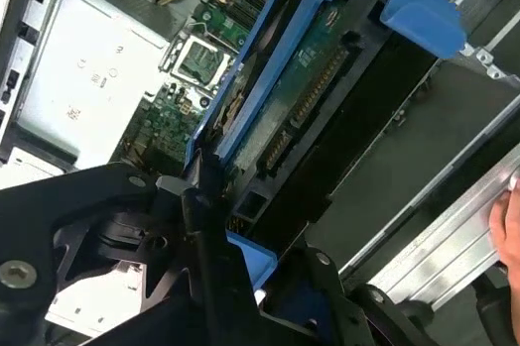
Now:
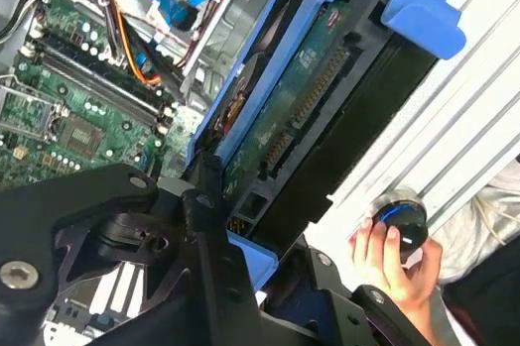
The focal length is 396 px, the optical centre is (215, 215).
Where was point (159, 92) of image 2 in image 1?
hidden
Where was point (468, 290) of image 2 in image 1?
out of view
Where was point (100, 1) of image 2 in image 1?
out of view
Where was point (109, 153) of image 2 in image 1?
hidden
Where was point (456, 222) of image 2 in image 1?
out of view
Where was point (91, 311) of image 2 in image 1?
hidden
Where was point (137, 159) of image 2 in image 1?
hidden
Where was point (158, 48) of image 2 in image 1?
out of view
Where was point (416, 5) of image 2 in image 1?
moved
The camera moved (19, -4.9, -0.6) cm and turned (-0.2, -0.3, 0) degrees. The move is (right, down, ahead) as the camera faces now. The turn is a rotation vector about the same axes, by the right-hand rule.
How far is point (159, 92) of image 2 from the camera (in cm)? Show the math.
Match in image 1: hidden, so can't triangulate
Depth ≈ 39.9 cm
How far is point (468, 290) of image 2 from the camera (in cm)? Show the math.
Match in image 1: out of view, so can't triangulate
Depth ≈ 81.1 cm
